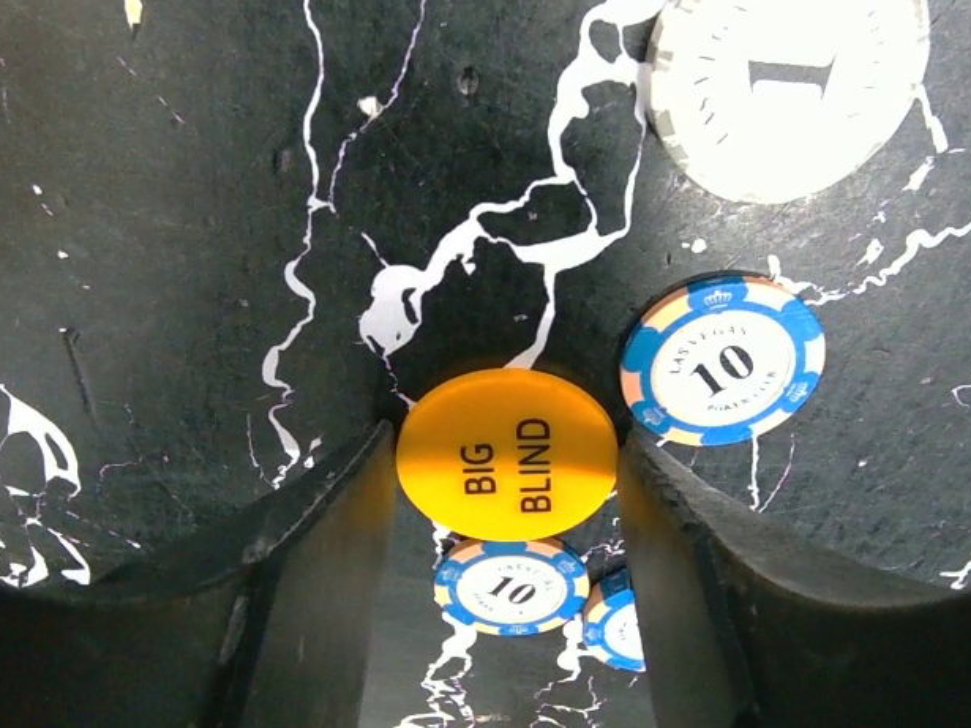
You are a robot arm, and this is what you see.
[request] How wide do my fingers need to spread to hold the blue-white chip at (723, 352)? (in centimetres) No need to be exact. Reply in plain English.
[reply] It's about 4 cm across.
[request] What's the distance to the blue-white chip at (723, 352) from the camera position? (in centimetres) No need to be exact. Reply in plain English.
[reply] 13 cm from the camera.
[request] Depth estimate for the yellow big blind button at (504, 447), please. (in centimetres) No need to be exact. Reply in plain English.
[reply] Around 14 cm.
